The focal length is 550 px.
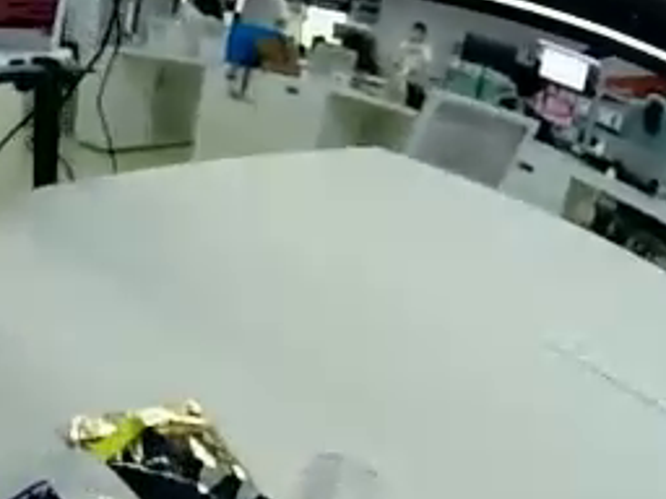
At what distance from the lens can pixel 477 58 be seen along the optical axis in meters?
5.010

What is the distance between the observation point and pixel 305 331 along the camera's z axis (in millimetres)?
332

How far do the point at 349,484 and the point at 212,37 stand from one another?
3118mm

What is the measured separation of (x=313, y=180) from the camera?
707 millimetres

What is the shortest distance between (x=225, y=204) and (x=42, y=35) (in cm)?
25.4

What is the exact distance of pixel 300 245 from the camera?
1.540 feet

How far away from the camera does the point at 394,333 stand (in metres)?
0.361

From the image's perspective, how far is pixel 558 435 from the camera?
0.299 m

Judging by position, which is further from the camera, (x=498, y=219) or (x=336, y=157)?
(x=336, y=157)

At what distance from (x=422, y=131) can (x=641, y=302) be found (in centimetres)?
116.0

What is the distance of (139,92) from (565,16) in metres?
4.187

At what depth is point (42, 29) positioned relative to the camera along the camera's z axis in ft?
1.511

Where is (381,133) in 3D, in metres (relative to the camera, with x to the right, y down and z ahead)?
(0.246, -0.555, 2.611)

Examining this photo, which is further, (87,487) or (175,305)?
(175,305)

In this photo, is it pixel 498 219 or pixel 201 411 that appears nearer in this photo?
pixel 201 411

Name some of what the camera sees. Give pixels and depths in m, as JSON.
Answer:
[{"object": "white table", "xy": [576, 456], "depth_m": 0.282}, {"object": "stand", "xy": [48, 131], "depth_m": 0.637}]

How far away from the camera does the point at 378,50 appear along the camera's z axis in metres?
5.198

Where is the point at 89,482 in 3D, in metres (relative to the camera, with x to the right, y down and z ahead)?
(-0.085, 0.083, 0.170)
